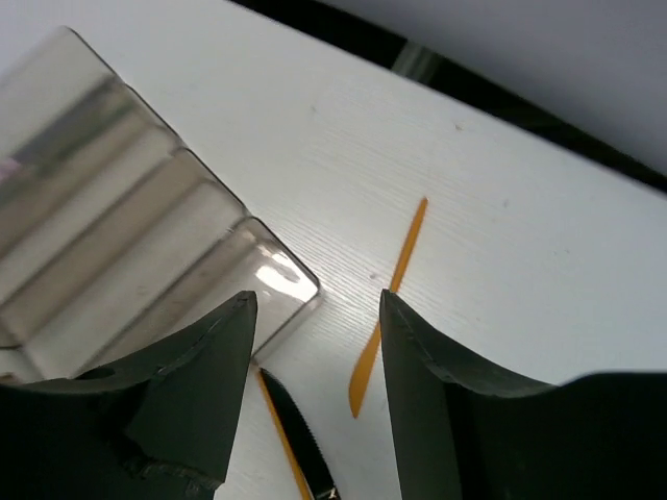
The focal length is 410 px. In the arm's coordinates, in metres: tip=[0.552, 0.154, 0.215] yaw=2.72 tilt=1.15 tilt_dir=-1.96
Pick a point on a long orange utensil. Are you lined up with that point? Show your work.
Long orange utensil: pixel (360, 379)
Going straight down, the gripper lands at: (341, 336)
Error right in the image ≈ 0.016 m
Error up in the image ≈ -0.035 m
Image right, in the arm's axes = (cos(yaw), sin(yaw)) = (cos(2.72), sin(2.72)) = (-0.912, 0.409)
Image up, in the arm's axes = (-sin(yaw), cos(yaw)) = (-0.409, -0.912)
Move = error right × image right + error up × image up = 0.016 × (-0.912, 0.409) + (-0.035) × (-0.409, -0.912) = (0.000, 0.038) m
New position = tip + move = (0.552, 0.154) + (0.000, 0.038) = (0.552, 0.192) m
Distance to move = √(0.000² + 0.038²) = 0.038 m
Lined up (within 0.02 m)? 0.038 ≥ 0.02, so no
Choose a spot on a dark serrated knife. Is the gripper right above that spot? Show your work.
Dark serrated knife: pixel (314, 468)
Going straight down, the gripper lands at: (341, 336)
Error right in the image ≈ -0.020 m
Error up in the image ≈ -0.101 m
Image right, in the arm's axes = (cos(yaw), sin(yaw)) = (cos(2.72), sin(2.72)) = (-0.912, 0.409)
Image up, in the arm's axes = (-sin(yaw), cos(yaw)) = (-0.409, -0.912)
Move = error right × image right + error up × image up = -0.020 × (-0.912, 0.409) + (-0.101) × (-0.409, -0.912) = (0.060, 0.084) m
New position = tip + move = (0.552, 0.154) + (0.060, 0.084) = (0.612, 0.238) m
Distance to move = √(0.060² + 0.084²) = 0.103 m
Lined up (within 0.02 m)? 0.103 ≥ 0.02, so no
